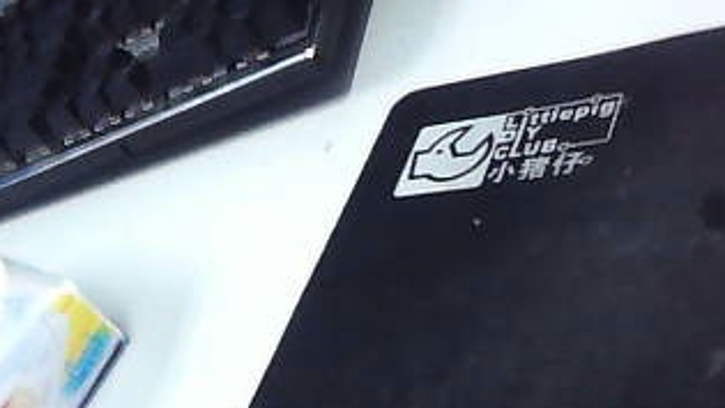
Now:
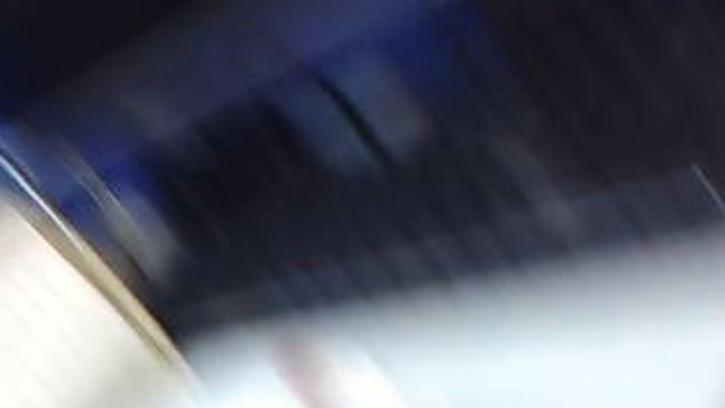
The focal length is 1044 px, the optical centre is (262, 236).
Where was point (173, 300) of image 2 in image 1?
out of view
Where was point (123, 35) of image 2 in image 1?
out of view
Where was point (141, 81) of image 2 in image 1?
out of view
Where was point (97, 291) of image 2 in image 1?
out of view
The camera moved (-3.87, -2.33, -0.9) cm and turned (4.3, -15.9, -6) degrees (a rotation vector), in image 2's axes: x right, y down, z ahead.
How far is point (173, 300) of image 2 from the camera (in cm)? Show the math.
In image 1: out of view, so can't triangulate
Depth by eye ≈ 62.5 cm
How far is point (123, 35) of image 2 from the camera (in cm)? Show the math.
In image 1: out of view, so can't triangulate
Depth by eye ≈ 58.9 cm
